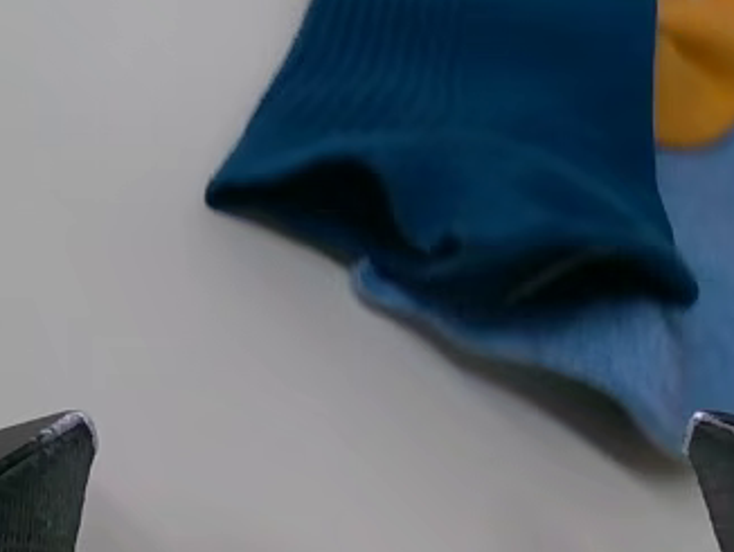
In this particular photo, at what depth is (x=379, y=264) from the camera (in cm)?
16.7

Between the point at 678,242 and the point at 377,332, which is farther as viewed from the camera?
the point at 678,242

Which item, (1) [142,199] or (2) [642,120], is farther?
(2) [642,120]

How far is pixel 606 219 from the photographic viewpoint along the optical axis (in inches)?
6.18

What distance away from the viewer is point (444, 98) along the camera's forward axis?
194mm

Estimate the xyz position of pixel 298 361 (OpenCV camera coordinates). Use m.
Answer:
(-0.012, 0.015, 0.154)

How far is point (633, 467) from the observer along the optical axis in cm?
16.5

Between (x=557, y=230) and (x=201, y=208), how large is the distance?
2.58 inches

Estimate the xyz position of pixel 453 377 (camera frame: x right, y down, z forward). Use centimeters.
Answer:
(1.6, 1.9, 16.4)

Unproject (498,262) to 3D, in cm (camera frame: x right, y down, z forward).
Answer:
(2.1, -0.2, 14.7)

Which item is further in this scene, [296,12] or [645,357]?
[296,12]

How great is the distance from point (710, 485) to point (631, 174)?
108 millimetres

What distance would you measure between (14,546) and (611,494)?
115mm

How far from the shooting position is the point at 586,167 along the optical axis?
7.33 inches

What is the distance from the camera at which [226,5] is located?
20.4 centimetres

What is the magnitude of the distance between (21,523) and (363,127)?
12.0 centimetres

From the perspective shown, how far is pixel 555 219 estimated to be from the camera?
0.150 m

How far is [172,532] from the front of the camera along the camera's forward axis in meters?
0.127

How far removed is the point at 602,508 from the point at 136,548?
0.083 metres

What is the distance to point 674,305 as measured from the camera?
174 mm

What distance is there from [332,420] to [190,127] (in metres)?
0.068
